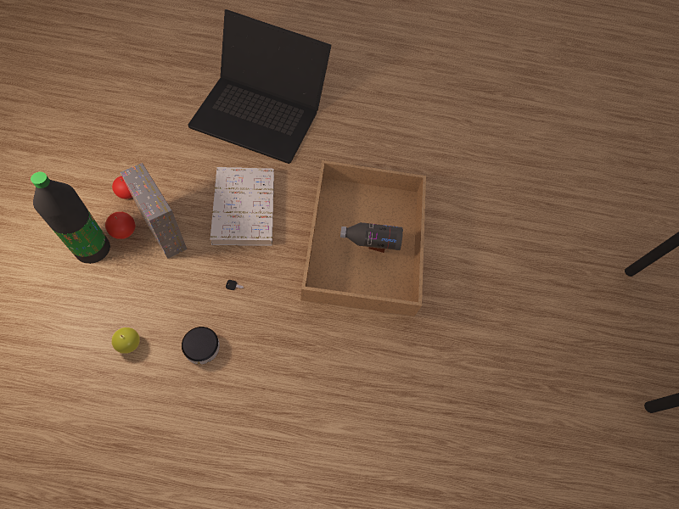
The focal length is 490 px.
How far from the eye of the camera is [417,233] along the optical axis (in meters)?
1.356

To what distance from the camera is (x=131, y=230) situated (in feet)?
4.157

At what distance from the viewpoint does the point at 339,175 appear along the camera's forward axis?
1.419 m

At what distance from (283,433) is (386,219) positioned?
640mm

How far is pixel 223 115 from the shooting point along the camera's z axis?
59.04 inches

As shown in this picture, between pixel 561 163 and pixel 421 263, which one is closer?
pixel 421 263

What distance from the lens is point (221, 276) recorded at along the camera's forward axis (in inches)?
50.04

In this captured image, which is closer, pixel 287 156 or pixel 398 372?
pixel 398 372

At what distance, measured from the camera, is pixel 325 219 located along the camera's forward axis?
137.7 centimetres

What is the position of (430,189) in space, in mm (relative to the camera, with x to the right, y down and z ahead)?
(274, -195, 1463)

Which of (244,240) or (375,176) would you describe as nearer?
(244,240)

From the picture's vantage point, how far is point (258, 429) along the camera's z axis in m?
1.109

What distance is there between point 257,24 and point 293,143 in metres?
0.361

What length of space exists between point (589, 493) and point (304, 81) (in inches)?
52.48

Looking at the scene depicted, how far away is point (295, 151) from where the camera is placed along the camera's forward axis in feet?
4.809

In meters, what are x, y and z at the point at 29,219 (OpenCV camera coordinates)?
(-0.822, -0.093, 1.292)
